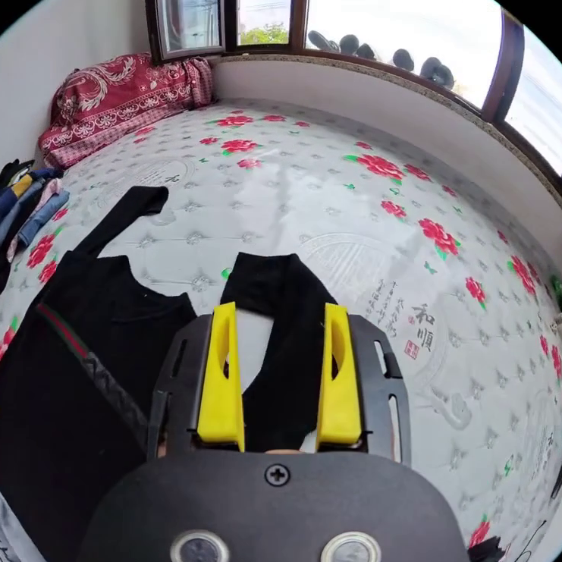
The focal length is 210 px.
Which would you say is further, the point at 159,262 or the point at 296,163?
the point at 296,163

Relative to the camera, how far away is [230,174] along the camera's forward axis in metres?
0.531

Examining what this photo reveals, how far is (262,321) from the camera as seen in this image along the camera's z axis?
0.299m

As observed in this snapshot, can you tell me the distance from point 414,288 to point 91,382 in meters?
0.566

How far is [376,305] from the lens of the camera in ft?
1.097

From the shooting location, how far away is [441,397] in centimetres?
25.1

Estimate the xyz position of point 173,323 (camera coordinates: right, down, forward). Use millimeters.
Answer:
(-152, 57, 273)

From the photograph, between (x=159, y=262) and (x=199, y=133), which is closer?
(x=159, y=262)

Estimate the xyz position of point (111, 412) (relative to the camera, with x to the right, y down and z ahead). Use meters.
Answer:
(-0.225, 0.168, 0.190)

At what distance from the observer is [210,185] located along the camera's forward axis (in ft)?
1.628

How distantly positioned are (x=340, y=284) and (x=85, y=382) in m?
0.433

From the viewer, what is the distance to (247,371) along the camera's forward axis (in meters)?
0.257

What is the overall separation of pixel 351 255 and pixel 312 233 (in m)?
0.086

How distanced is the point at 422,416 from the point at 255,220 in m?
0.451

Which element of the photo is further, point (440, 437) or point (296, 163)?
point (296, 163)

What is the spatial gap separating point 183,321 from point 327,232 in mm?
311

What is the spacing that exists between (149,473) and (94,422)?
0.962 ft

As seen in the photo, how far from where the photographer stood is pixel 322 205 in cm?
47.4

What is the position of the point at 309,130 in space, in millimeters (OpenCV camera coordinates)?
(129, -635, 790)

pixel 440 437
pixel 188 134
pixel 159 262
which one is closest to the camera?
pixel 440 437

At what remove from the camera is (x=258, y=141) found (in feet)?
2.235

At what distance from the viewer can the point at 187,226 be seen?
404 mm

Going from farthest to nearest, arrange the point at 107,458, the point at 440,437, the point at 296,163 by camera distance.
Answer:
the point at 296,163
the point at 440,437
the point at 107,458
